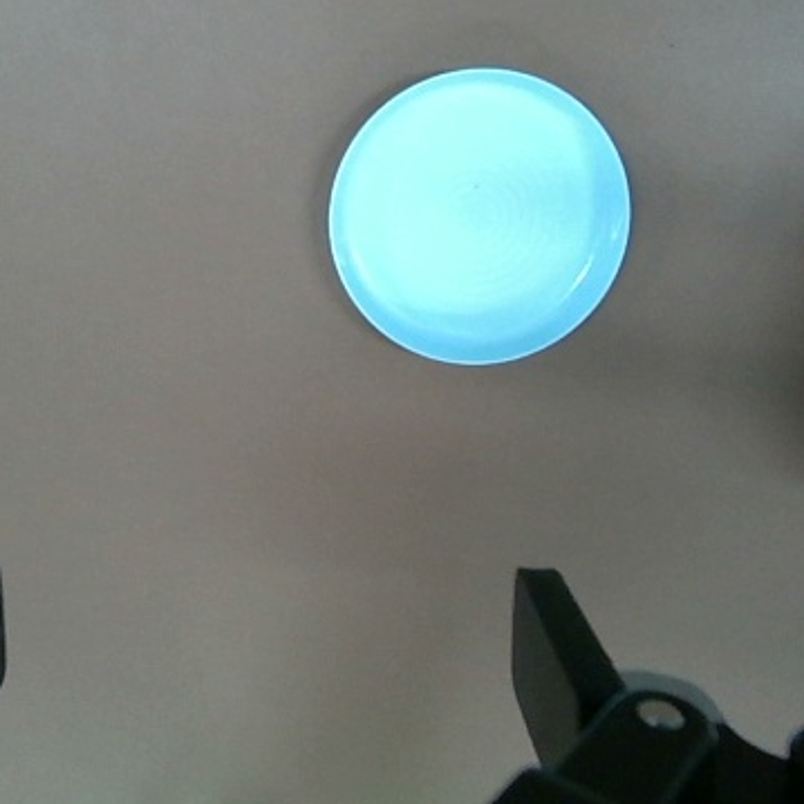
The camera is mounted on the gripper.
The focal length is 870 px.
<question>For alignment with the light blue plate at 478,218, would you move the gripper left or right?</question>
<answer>Right.</answer>
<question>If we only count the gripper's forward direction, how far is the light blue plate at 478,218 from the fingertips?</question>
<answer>39.5 cm.</answer>
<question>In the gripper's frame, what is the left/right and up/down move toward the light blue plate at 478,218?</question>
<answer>11.5 cm to the right and 7.3 cm up.</answer>
